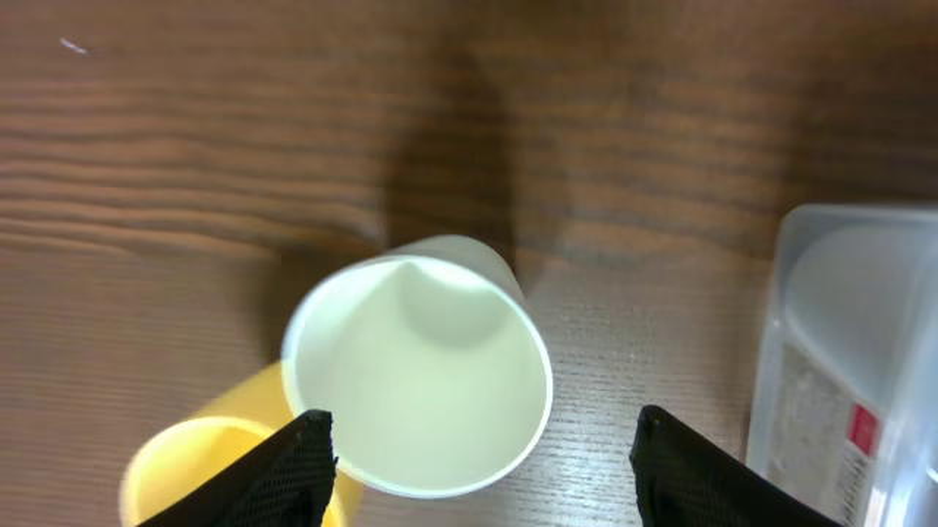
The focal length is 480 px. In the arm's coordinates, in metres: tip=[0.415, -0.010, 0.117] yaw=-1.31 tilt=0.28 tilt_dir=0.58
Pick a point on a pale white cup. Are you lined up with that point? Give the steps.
Pale white cup: pixel (415, 352)
Spot straight below the gripper: (494, 287)
Error right in the image ≈ -0.034 m
Error up in the image ≈ -0.026 m
Image right, in the arm's axes = (cos(yaw), sin(yaw)) = (cos(-1.31), sin(-1.31)) = (0.258, -0.966)
Image up, in the arm's axes = (-sin(yaw), cos(yaw)) = (0.966, 0.258)
Move = error right × image right + error up × image up = -0.034 × (0.258, -0.966) + (-0.026) × (0.966, 0.258) = (-0.034, 0.026) m
Target = tip + move = (0.415, -0.010) + (-0.034, 0.026) = (0.381, 0.016) m
Distance to move = √((-0.034)² + 0.026²) = 0.043 m
Lined up (within 0.02 m)? 0.043 ≥ 0.02, so no
